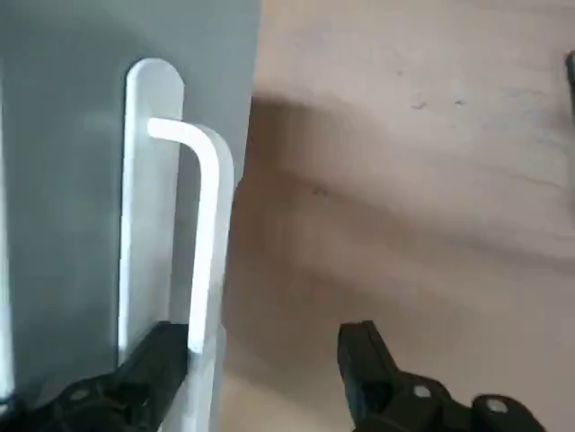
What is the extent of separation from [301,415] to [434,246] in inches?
10.66

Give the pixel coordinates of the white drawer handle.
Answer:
[209,244]

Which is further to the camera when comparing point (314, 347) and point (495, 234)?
point (314, 347)

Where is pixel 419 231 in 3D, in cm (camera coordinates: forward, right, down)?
(34.9, 12.9, 1.2)

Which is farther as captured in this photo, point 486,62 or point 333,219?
point 333,219

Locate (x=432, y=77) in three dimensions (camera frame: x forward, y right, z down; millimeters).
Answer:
(319, 131, -131)

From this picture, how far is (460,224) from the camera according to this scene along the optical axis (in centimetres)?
33.5

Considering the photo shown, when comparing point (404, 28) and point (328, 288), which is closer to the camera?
point (404, 28)

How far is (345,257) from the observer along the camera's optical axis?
378 mm

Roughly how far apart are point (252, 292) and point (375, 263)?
0.15 meters

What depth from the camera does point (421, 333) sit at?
1.205 feet

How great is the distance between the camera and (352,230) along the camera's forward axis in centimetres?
37.0

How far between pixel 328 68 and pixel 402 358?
316mm

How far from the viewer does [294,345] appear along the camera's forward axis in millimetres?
419

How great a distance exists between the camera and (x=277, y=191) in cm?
38.8

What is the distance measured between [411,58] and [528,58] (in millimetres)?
96

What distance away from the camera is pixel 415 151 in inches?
13.20

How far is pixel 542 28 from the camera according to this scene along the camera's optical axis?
287mm
